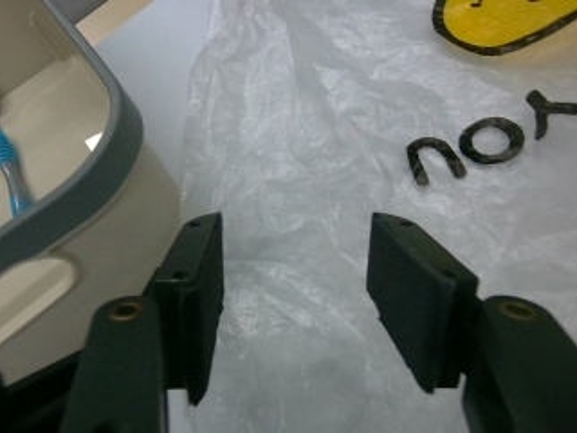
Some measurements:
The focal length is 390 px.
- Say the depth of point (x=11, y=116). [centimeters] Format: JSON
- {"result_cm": 29.1}
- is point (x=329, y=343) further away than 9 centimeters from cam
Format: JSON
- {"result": true}
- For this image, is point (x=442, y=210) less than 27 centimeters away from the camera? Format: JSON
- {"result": true}
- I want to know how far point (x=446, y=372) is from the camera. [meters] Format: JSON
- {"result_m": 0.077}
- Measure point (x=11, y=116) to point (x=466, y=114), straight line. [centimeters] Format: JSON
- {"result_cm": 32.0}
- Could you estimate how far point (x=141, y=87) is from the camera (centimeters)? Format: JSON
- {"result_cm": 27.7}
